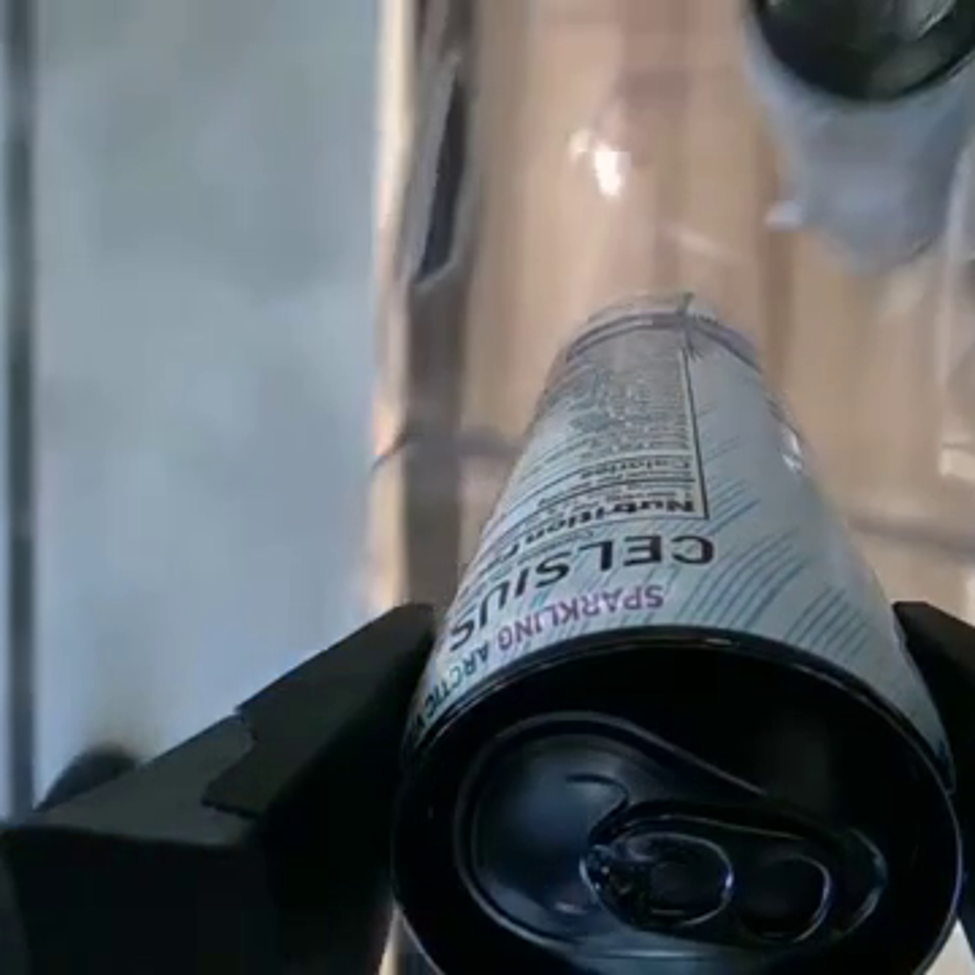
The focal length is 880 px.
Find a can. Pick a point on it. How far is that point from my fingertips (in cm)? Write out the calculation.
Where the fingertips would meet: at (675, 649), depth ≈ 11.0 cm
Can: at (675, 808), depth ≈ 7.5 cm
Forward = object depth - fingertip depth = 7.5 - 11.0 = -3.5 cm
Right of the fingertips ≈ -0.3 cm
Down from the fingertips ≈ 0.8 cm
Straight-line distance = √(forward² + right² + down²) = √((-3.5)² + (-0.3)² + 0.8²) = 3.6 cm
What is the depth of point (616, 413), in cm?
12.3
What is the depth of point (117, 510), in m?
1.548
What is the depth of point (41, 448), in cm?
160.1
